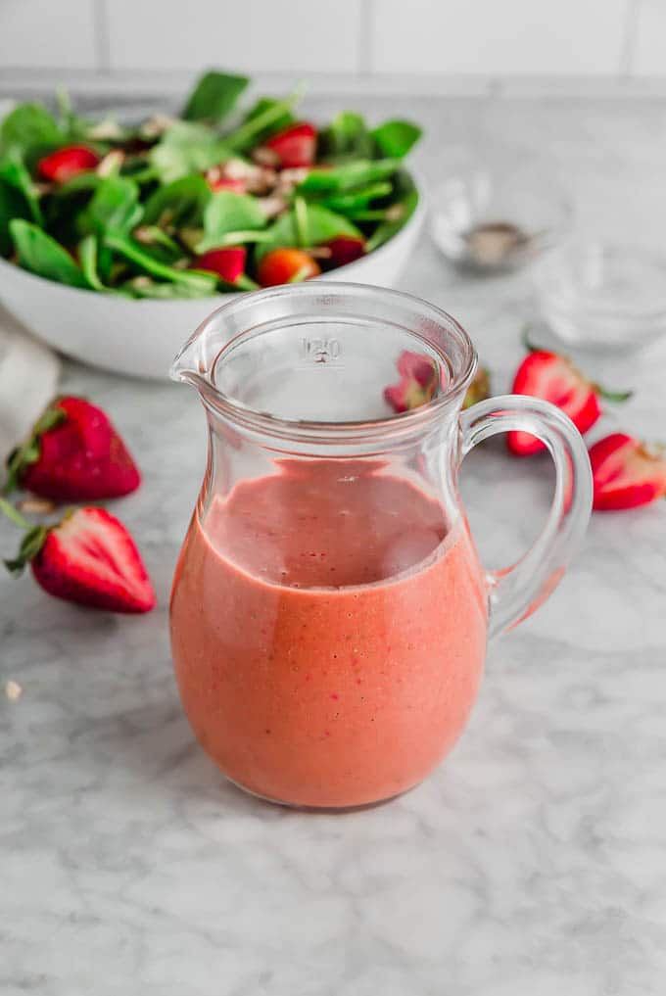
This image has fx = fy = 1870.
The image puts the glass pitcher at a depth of 0.49 metres.
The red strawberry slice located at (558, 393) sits 0.66 metres from the camera.
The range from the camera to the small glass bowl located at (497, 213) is 0.85 metres.
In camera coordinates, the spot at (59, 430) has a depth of 0.62 metres.
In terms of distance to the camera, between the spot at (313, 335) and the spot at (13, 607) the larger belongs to the spot at (13, 607).
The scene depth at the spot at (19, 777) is 0.53 metres.
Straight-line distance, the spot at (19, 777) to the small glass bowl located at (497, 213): 0.41 metres.
